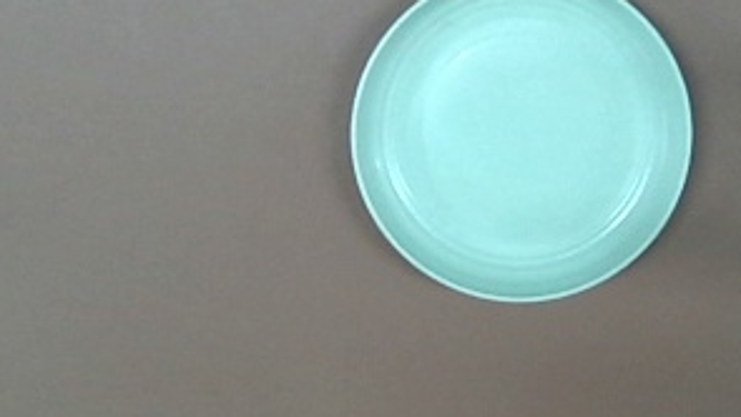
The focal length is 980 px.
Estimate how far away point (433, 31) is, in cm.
57.8
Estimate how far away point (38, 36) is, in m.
0.59
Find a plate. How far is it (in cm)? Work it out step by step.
Pixel: (521, 114)
Opposite edges: (352, 134), (692, 134)
Span in the image = 692 - 352 = 340 px
Real span ≈ 20.0 cm
Depth = focal length * real span / span in the image = 980 * 20.0 / 340 = 57.6 cm
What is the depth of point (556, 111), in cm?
59.0
